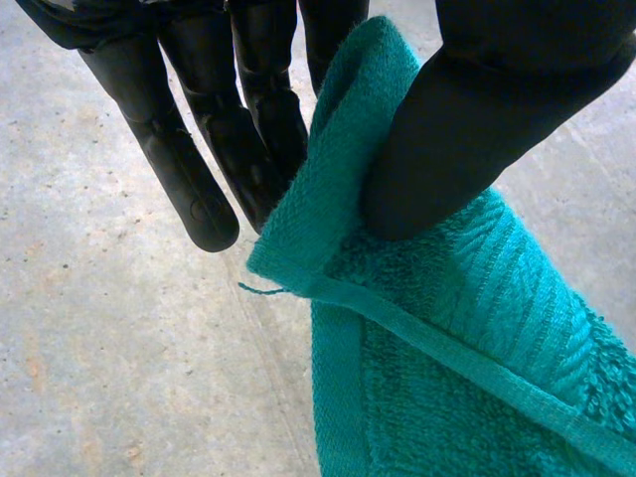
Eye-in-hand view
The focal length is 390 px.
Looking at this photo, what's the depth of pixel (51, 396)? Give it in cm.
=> Around 60.5 centimetres.
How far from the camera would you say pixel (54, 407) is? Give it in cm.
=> Pixel (54, 407) sits about 60.0 centimetres away.
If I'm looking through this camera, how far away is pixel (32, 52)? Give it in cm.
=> Estimated at 81.2 centimetres.
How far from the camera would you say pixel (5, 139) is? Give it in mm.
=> I'd estimate 731 millimetres.
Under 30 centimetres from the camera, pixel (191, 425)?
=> No.
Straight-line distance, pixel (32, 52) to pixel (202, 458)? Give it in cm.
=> Roughly 87.6 centimetres in a straight line.
